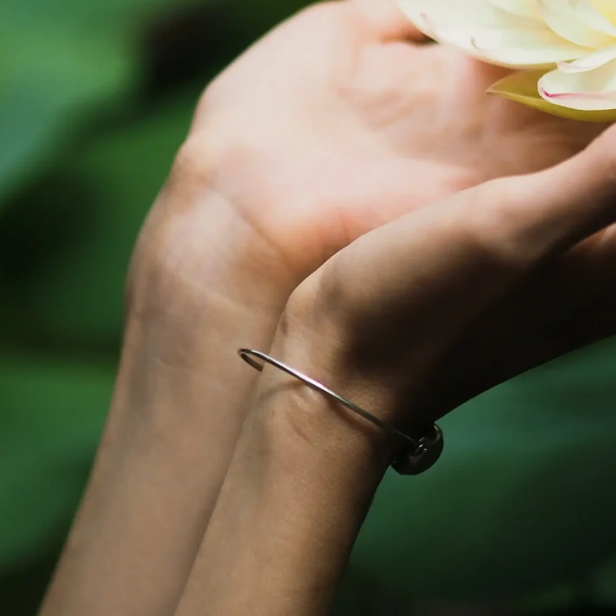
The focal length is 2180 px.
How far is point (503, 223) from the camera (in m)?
0.451
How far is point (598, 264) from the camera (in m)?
0.475
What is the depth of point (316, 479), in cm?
48.4
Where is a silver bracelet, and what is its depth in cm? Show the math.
Location: (413, 444)
Edges: (240, 347), (437, 462)
Size in pixels = √((437 - 240)² + (462 - 347)²) = 228 px
Actual size ≈ 5.2 cm
Distance = focal length × actual size / size in pixels = 2180 × 5.2 / 228 = 49.7 cm
